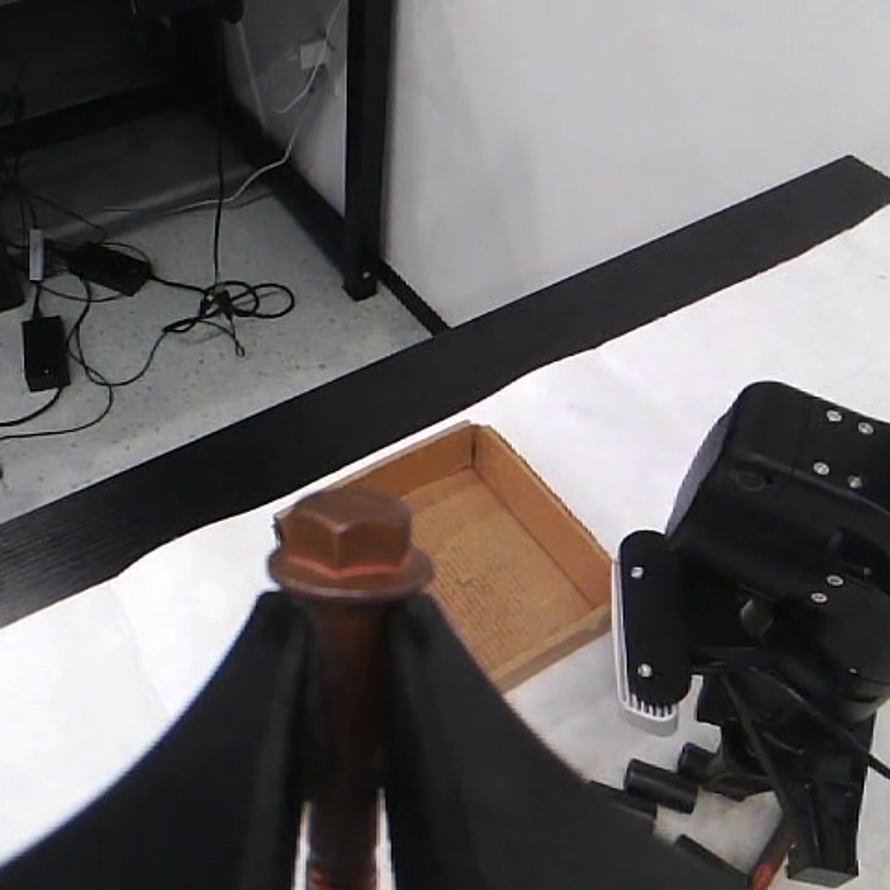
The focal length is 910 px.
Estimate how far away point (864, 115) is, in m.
0.82
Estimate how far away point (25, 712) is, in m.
0.52
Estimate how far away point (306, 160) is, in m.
1.85
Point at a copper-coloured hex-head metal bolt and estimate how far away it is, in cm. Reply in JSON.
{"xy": [345, 557], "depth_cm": 10.5}
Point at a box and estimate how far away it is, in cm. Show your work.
Position in the image: (521, 584)
Edge pixels: (415, 447), (573, 648)
Span in the image = √((573 - 415)² + (648 - 447)²) = 256 px
Real span ≈ 15.8 cm
Distance from the camera = focal length · real span / span in the image = 910 · 15.8 / 256 = 56.2 cm
